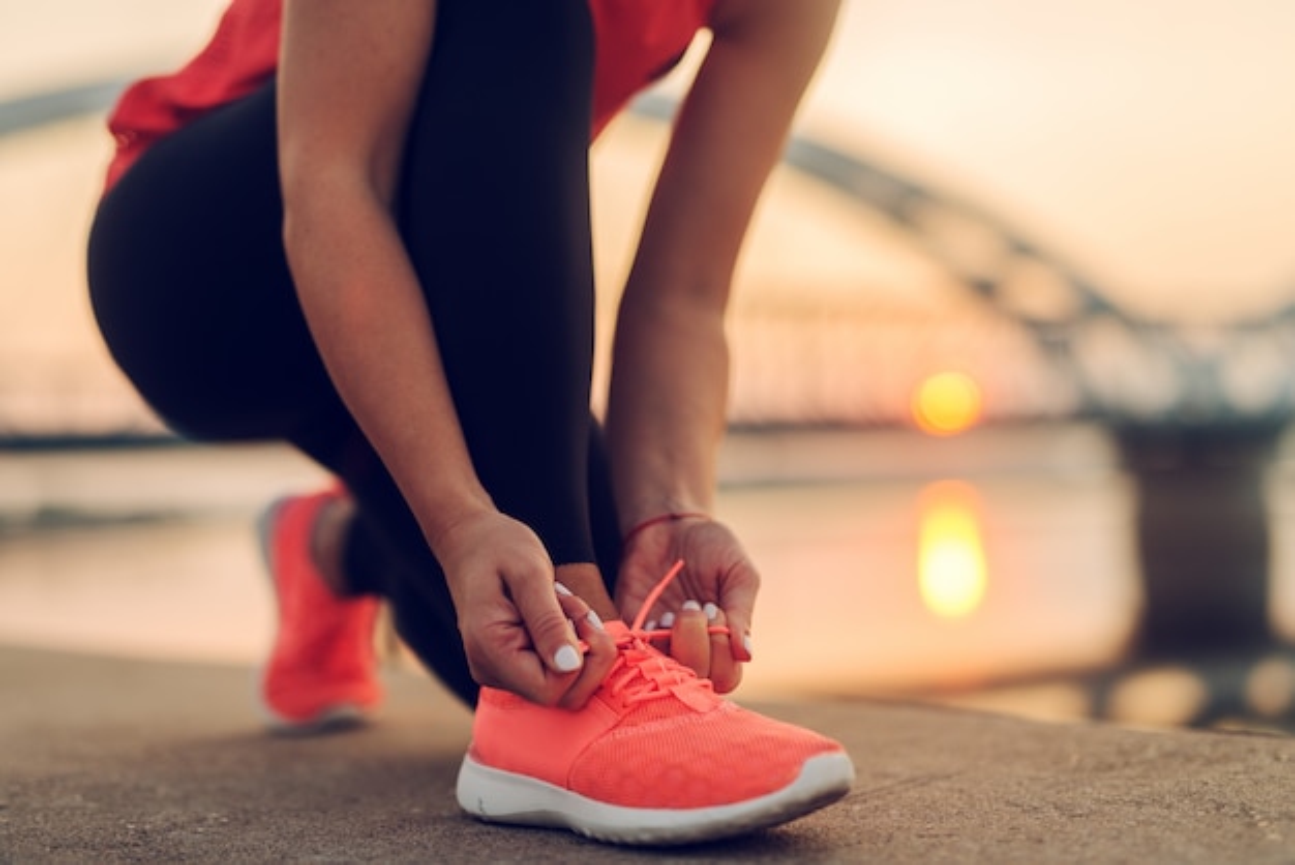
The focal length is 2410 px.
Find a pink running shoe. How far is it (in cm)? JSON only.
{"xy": [644, 758], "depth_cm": 145.0}
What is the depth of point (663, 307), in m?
1.759
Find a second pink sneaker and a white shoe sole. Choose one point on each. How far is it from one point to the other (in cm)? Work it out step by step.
Second pink sneaker: pixel (313, 630), depth ~ 207.6 cm
White shoe sole: pixel (636, 820), depth ~ 143.6 cm
Gap in the image plane ~ 28.8 cm
Depth gap = 207.6 - 143.6 = 64.0 cm
Distance = sqrt(gap in the image plane**2 + depth gap**2) = sqrt(28.8**2 + 64.0**2) = 70.2 cm
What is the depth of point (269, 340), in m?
1.687
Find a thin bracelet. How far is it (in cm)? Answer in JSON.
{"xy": [663, 520], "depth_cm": 166.6}
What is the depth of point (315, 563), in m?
2.067
